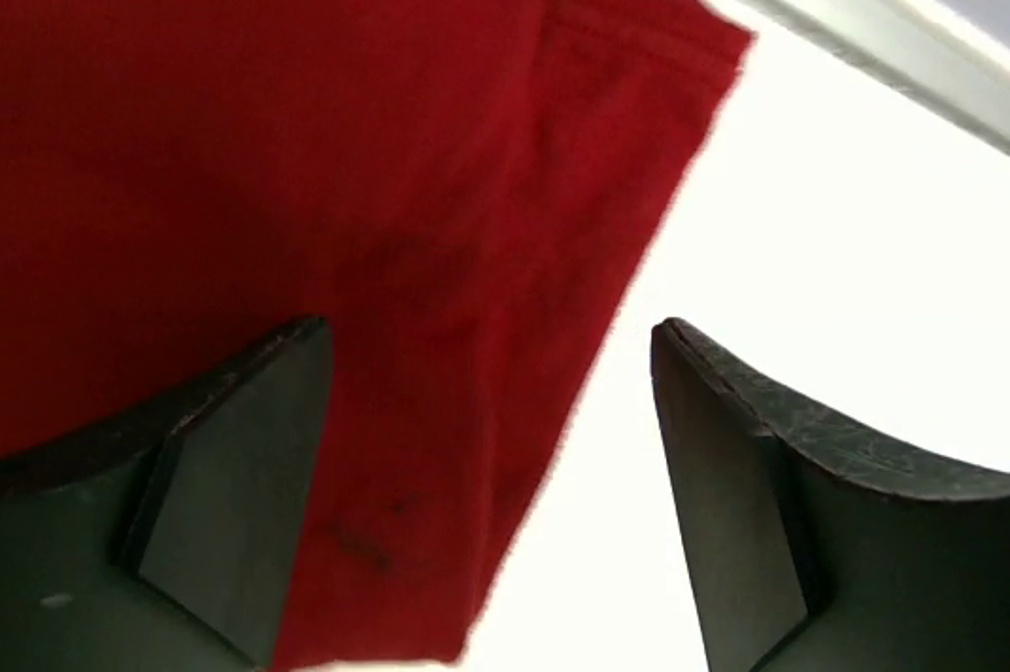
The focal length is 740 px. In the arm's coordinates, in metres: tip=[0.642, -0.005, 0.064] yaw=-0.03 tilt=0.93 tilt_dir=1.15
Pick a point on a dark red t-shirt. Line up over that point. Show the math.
Dark red t-shirt: at (270, 65)
Where the gripper would land: (456, 313)
Gap right in the picture ≈ -0.041 m
Gap up in the picture ≈ 0.050 m
Picture right, in the arm's axes = (cos(yaw), sin(yaw)) = (cos(-0.03), sin(-0.03)) = (1.000, -0.030)
Picture up, in the arm's axes = (-sin(yaw), cos(yaw)) = (0.030, 1.000)
Move = gap right · picture right + gap up · picture up = -0.041 · (1.000, -0.030) + 0.050 · (0.030, 1.000) = (-0.040, 0.051) m
Goal = tip + move = (0.642, -0.005) + (-0.040, 0.051) = (0.602, 0.046) m
Distance to move = √((-0.040)² + 0.051²) = 0.065 m
Already lined up (within 0.02 m)? 0.065 ≥ 0.02, so no
